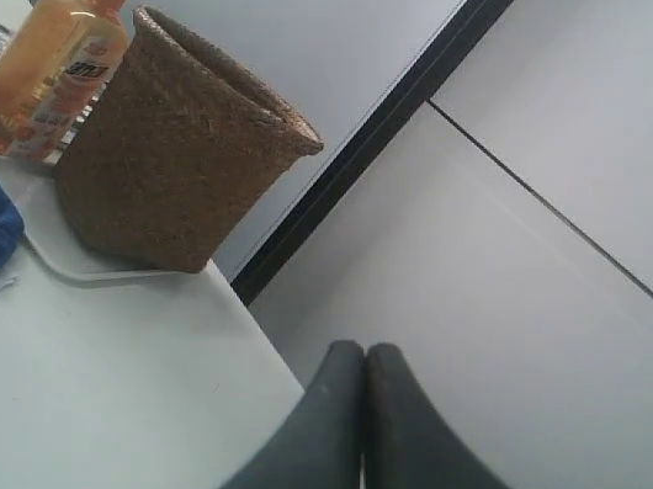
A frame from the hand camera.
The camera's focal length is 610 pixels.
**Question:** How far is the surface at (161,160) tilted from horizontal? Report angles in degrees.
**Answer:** 89

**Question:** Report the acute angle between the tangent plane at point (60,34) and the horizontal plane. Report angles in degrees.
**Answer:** 87

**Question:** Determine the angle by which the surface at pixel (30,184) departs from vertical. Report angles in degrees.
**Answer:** 89

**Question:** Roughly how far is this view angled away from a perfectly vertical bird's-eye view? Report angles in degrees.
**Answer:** 74

